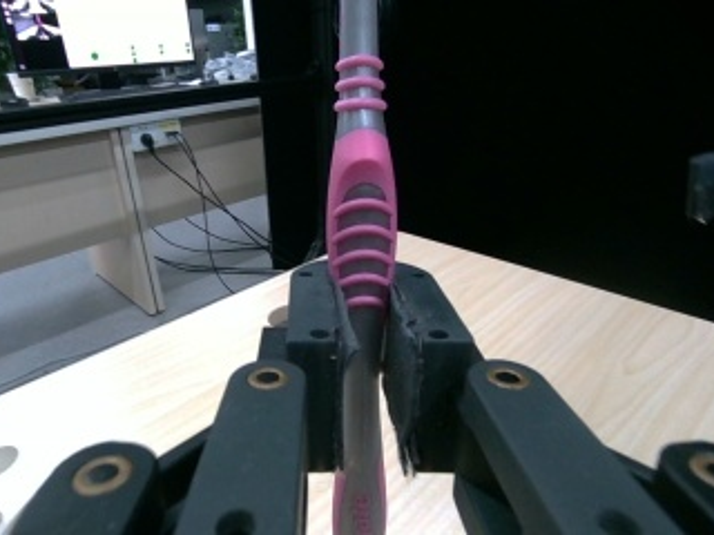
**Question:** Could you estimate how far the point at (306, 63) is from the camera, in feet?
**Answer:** 4.4 feet

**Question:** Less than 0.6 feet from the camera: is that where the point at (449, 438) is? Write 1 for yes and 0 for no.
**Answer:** 1

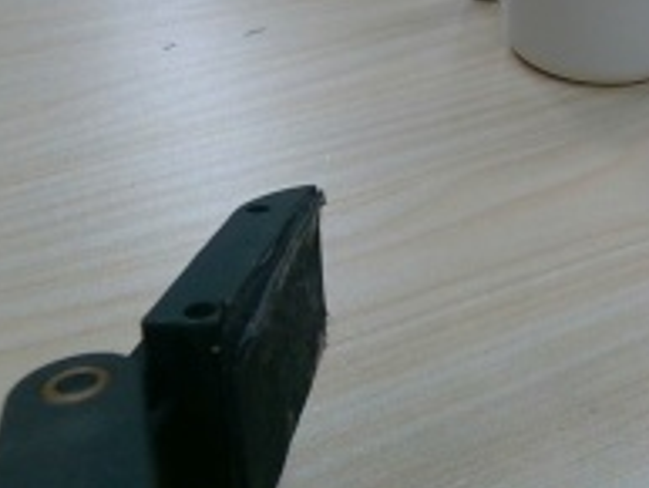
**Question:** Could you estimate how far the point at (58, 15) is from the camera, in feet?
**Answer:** 1.1 feet

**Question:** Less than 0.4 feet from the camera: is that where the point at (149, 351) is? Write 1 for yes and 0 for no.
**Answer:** 1

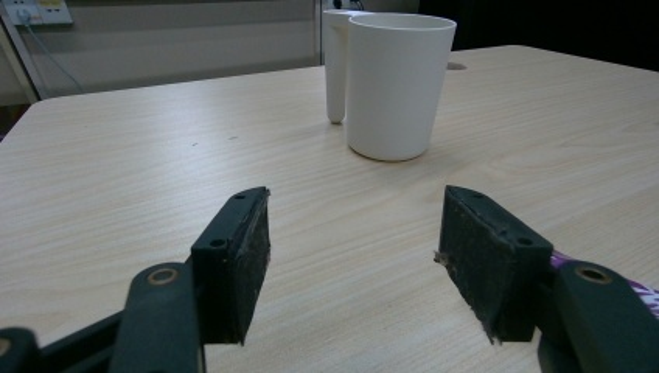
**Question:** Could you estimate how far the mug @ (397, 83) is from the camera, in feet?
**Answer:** 0.7 feet

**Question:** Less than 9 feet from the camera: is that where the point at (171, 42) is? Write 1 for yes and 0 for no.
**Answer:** 1

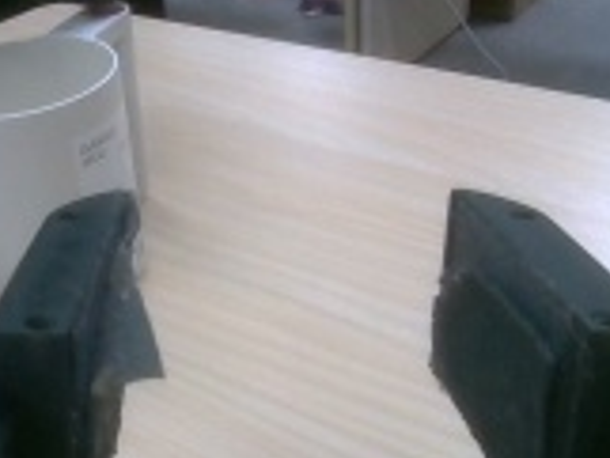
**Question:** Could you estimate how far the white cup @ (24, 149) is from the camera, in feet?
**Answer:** 0.9 feet

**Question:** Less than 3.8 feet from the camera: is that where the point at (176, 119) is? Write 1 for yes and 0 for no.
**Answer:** 1

